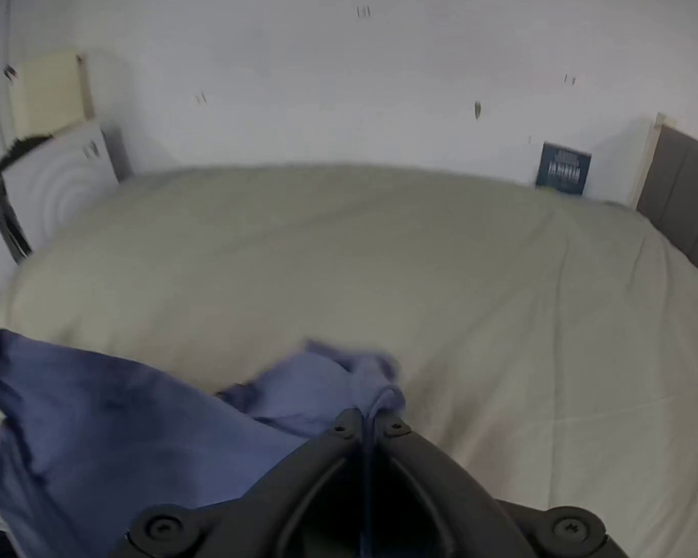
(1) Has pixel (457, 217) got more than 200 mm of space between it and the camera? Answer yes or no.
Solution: yes
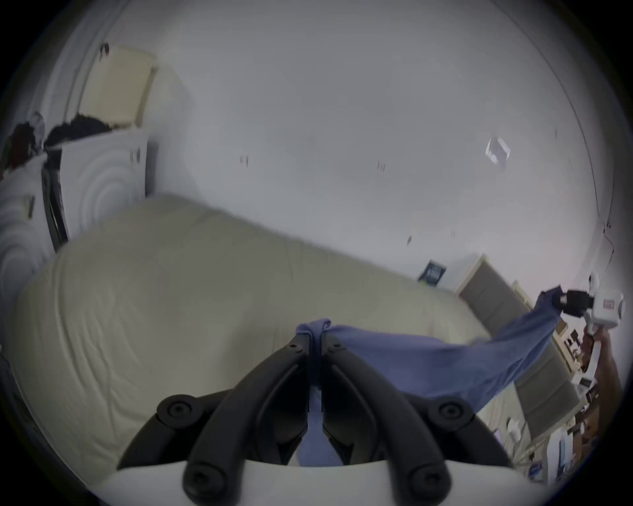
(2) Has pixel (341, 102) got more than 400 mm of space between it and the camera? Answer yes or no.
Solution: yes
